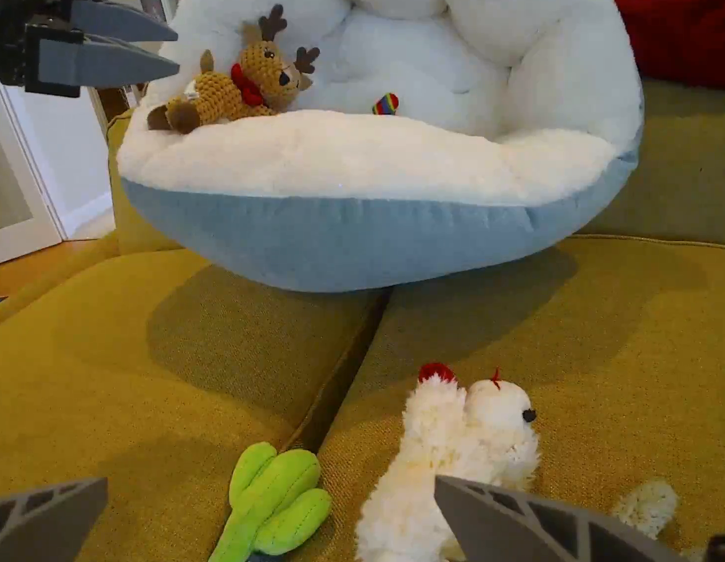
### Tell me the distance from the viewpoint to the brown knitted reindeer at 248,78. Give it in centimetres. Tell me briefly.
Somewhere near 50.5 cm.

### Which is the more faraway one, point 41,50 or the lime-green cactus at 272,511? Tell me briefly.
I think the lime-green cactus at 272,511.

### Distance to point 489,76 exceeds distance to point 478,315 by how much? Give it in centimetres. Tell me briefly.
14.2 cm.

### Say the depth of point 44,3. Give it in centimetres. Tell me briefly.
Approximately 29.1 cm.

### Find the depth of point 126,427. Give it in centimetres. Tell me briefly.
About 37.2 cm from the camera.

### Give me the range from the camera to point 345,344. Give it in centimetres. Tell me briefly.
Depth: 50.9 cm.

